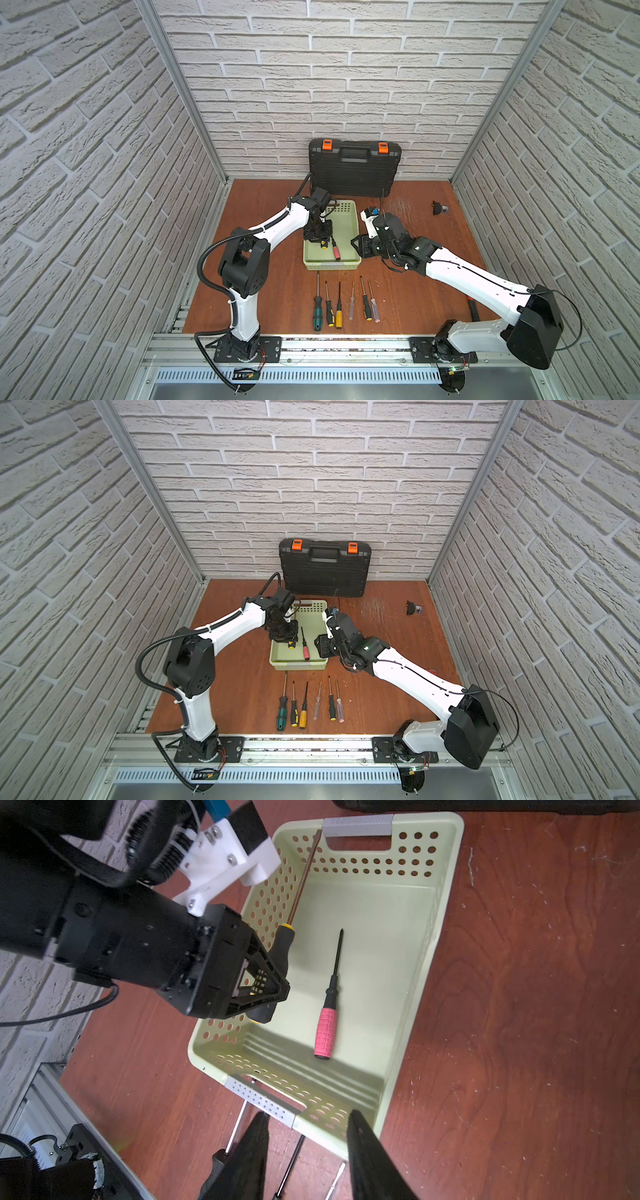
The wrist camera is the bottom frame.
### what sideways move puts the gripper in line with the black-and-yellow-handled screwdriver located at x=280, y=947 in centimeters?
left 3.0 cm

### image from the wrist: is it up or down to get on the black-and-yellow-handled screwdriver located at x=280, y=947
up

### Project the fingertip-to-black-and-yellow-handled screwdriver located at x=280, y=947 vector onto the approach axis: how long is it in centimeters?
about 14.3 cm

